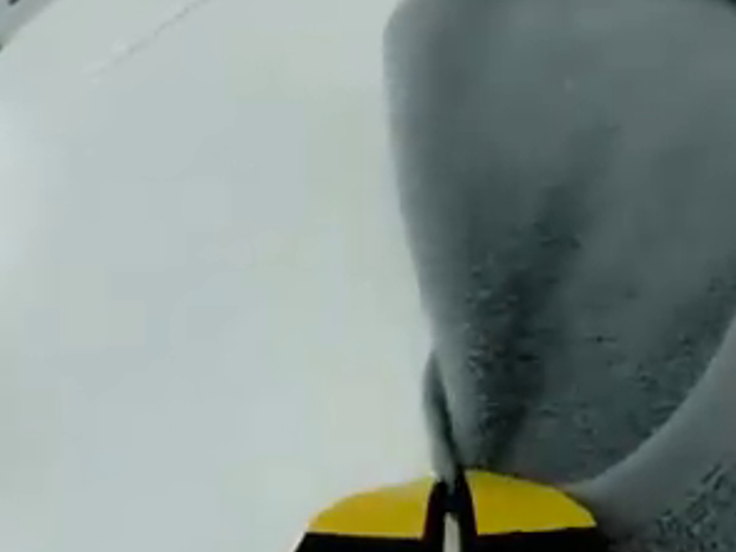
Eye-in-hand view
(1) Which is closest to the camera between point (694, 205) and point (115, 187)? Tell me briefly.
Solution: point (694, 205)
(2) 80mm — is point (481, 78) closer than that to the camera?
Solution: No.
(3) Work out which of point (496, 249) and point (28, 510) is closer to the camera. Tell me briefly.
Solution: It's point (496, 249).
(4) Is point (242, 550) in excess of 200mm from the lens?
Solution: No.
